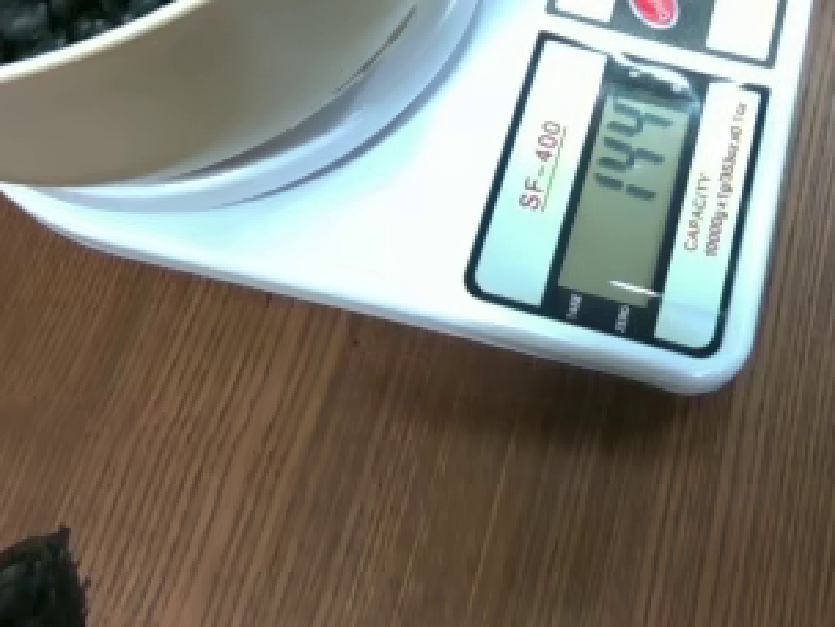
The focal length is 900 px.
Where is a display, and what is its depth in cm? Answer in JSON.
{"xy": [622, 202], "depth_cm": 19.8}
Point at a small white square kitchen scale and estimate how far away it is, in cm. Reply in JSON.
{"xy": [520, 202], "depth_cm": 19.8}
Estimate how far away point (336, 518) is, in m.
0.199
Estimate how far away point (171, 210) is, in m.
0.204
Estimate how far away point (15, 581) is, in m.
0.083
